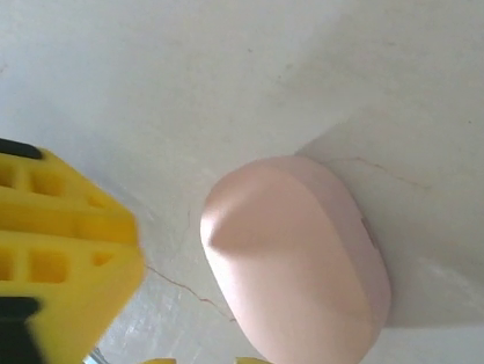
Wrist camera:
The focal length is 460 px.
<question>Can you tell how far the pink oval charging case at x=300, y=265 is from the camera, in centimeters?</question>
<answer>Approx. 11.1 cm.</answer>
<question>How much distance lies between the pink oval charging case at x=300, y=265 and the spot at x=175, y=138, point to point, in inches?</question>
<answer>Approx. 2.7 in.</answer>
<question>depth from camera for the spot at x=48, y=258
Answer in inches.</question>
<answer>Approx. 4.3 in.</answer>
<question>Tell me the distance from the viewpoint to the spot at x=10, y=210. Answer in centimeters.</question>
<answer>Approx. 11.7 cm.</answer>
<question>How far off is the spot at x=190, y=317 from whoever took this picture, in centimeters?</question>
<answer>Approx. 17.2 cm.</answer>
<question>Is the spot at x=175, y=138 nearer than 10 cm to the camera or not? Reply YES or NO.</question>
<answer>NO.</answer>
